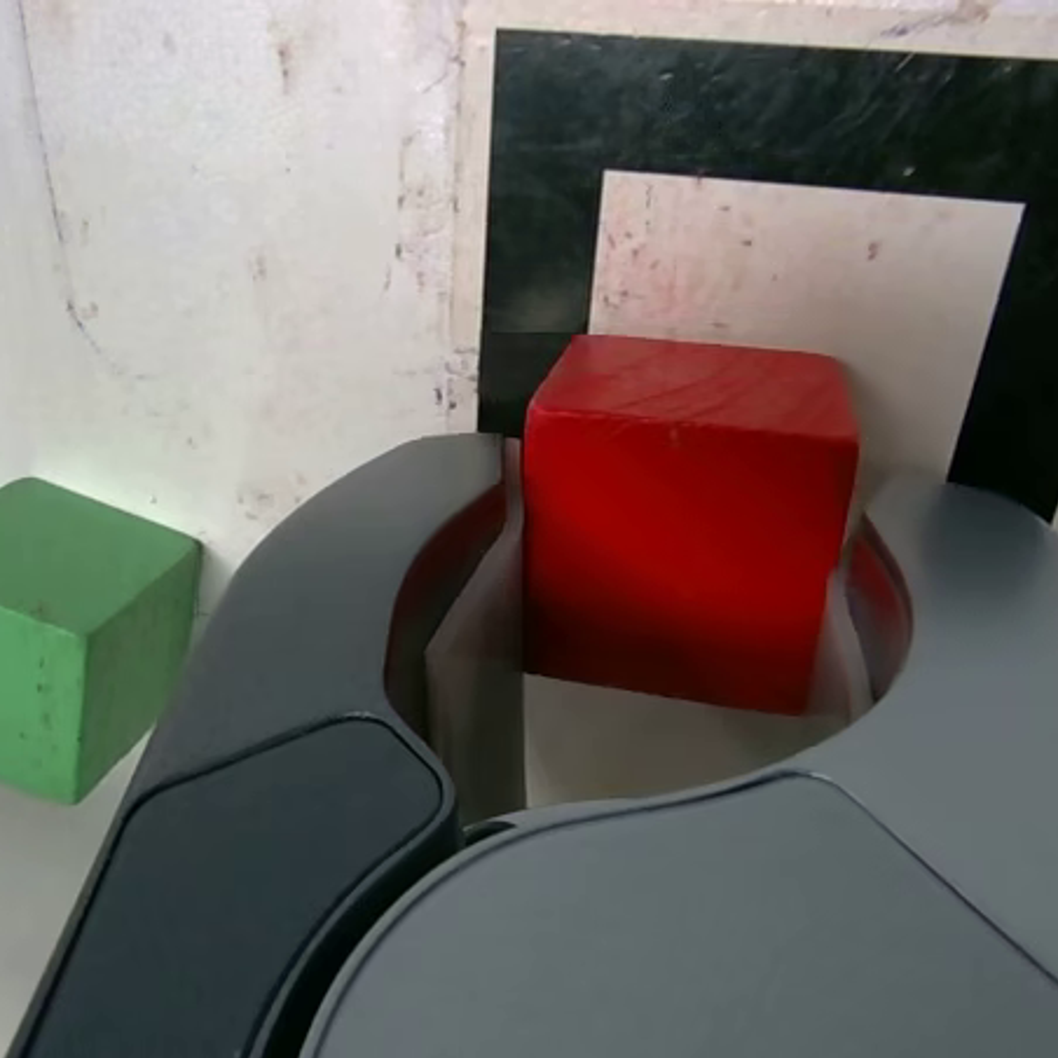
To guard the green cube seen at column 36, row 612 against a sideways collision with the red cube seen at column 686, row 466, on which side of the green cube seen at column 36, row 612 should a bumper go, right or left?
right
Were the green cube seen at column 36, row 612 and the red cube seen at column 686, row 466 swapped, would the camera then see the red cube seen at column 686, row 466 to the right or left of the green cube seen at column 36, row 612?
left
